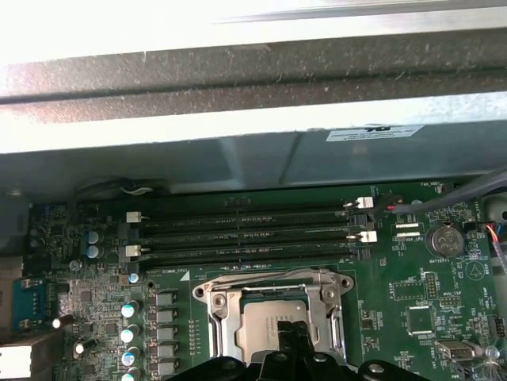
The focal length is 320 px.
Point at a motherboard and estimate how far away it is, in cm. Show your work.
Pixel: (155, 286)
Edges: (258, 191), (258, 352)
Apparent size = 352 - 191 = 161 px
Physical size ≈ 9.9 cm
Depth = focal length · physical size / apparent size = 320 · 9.9 / 161 = 19.7 cm
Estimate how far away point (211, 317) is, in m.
0.195
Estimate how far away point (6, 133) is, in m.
0.062
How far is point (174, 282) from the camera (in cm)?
20.3
